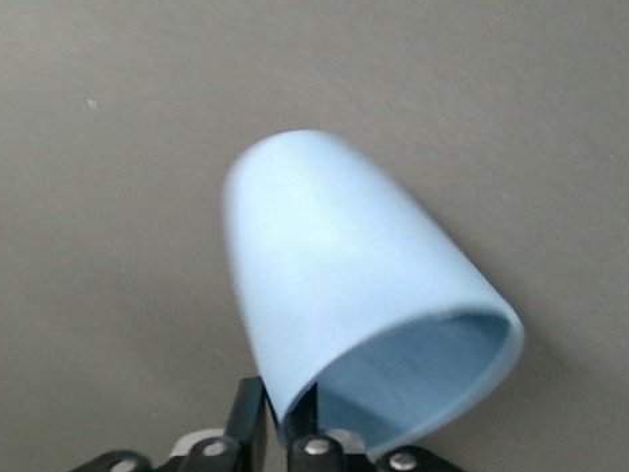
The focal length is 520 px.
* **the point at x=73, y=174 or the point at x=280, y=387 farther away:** the point at x=73, y=174
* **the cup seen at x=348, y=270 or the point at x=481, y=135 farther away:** the point at x=481, y=135
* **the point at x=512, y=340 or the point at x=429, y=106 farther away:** the point at x=429, y=106
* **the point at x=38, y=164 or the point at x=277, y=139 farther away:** the point at x=38, y=164
